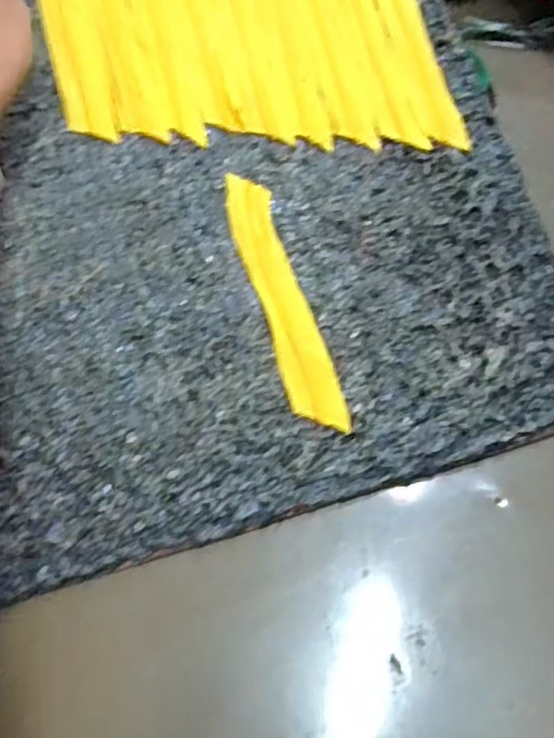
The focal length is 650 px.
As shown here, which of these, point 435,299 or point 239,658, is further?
point 435,299

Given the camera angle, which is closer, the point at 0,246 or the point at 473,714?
the point at 473,714

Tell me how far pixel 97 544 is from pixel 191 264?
6.93 inches

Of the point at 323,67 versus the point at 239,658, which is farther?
the point at 323,67

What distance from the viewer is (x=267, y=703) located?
35.6 centimetres

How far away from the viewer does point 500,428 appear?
0.407m

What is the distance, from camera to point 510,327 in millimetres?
418

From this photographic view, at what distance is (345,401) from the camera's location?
0.399 m

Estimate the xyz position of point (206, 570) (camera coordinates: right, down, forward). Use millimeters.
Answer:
(-40, 115, 377)

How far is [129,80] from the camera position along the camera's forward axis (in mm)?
435

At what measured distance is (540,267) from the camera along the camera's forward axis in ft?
1.413

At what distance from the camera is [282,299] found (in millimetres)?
408

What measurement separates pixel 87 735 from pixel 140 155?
337 mm

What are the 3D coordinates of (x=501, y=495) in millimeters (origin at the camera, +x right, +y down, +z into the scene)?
(135, 76, 395)

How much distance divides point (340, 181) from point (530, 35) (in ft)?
1.180

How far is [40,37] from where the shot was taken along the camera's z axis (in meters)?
0.440

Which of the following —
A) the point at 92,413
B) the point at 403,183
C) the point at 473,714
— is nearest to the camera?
the point at 473,714

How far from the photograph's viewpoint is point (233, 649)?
36.6 centimetres

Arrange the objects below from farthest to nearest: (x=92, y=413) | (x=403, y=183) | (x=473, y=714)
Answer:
(x=403, y=183) → (x=92, y=413) → (x=473, y=714)

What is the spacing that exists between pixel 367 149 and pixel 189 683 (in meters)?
0.348

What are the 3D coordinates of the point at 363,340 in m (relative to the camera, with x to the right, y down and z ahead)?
(0.055, -0.018, 0.410)

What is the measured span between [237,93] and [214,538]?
294 millimetres

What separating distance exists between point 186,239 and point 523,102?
376mm
